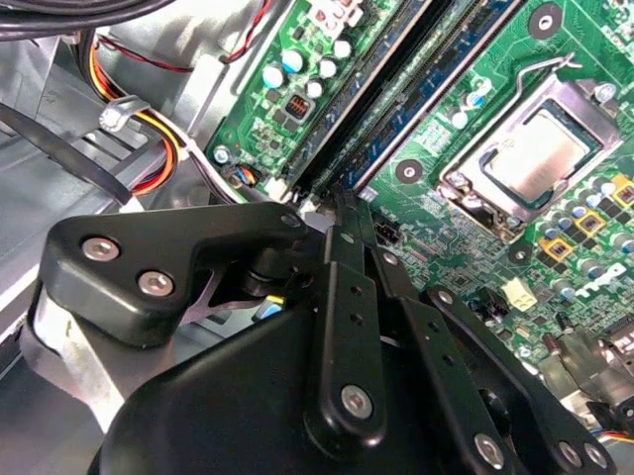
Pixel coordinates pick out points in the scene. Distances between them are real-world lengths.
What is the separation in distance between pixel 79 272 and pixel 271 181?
12.3 centimetres

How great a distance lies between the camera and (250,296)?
11.1 cm

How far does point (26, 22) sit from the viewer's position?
10.0 centimetres

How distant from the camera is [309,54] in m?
0.150

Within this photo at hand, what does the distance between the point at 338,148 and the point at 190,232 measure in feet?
0.320

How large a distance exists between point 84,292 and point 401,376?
66 mm

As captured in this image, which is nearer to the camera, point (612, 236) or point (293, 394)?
point (293, 394)

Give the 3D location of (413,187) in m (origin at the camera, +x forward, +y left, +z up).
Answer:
(0.183, -0.046, 0.022)

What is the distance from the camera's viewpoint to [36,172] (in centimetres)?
11.2

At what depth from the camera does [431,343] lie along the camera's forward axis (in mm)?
90

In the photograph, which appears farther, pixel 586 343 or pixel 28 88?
pixel 586 343

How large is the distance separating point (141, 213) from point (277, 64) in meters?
0.092

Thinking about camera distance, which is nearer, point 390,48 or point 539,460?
point 539,460

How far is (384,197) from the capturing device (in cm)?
18.6

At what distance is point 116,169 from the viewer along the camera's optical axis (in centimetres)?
13.9

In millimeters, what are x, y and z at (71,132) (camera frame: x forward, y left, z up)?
(142, 89, 38)

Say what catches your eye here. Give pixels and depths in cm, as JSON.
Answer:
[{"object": "CPU socket", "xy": [534, 159], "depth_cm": 16.7}, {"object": "green motherboard", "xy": [475, 70], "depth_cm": 15.5}, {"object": "dark slim ram", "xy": [382, 119], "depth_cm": 16.2}]

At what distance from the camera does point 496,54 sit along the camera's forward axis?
152mm
